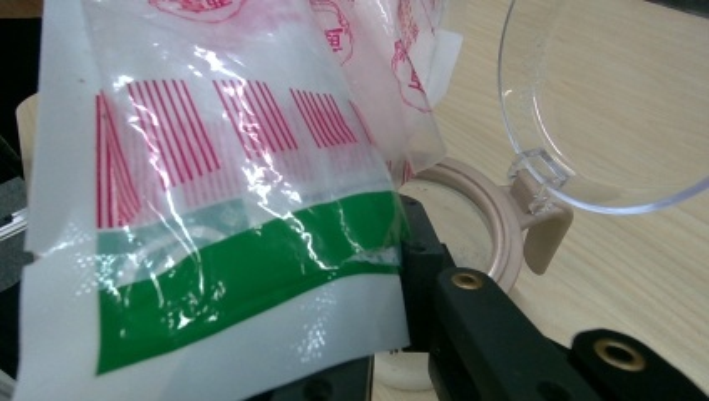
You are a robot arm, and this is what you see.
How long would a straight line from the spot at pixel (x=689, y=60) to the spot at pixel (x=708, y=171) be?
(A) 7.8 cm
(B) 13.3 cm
(B)
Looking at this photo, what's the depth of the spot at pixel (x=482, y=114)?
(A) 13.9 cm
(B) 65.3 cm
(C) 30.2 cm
(C)
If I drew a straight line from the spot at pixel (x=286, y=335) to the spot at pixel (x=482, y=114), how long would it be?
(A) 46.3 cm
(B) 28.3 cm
(B)
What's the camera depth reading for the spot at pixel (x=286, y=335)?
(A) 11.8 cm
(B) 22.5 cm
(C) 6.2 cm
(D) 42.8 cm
(C)
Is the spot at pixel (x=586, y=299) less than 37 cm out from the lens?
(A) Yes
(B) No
(A)
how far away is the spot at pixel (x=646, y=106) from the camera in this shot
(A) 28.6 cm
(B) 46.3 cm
(A)
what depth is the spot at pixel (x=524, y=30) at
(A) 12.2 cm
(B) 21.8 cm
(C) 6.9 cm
(A)
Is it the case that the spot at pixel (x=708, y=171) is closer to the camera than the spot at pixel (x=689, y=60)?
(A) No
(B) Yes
(B)
